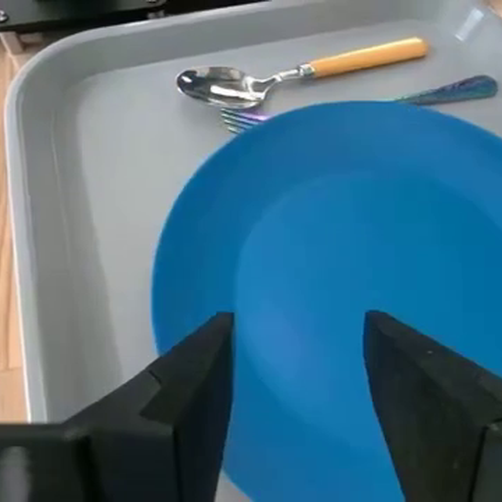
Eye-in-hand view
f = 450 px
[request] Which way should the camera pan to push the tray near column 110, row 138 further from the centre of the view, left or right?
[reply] Right
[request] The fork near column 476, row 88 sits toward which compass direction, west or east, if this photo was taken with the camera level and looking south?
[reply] West
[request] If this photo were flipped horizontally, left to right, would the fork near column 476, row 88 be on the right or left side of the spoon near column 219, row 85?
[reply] Left
